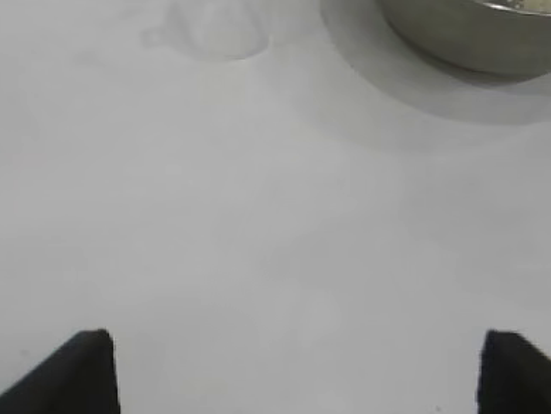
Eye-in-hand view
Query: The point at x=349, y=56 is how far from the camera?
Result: 46.5 centimetres
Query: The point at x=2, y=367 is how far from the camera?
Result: 34.8 centimetres
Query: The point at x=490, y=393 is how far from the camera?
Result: 11.6 centimetres
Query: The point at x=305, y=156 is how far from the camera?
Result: 42.0 centimetres
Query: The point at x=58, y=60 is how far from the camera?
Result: 45.7 centimetres
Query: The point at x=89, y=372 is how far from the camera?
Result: 10.9 centimetres
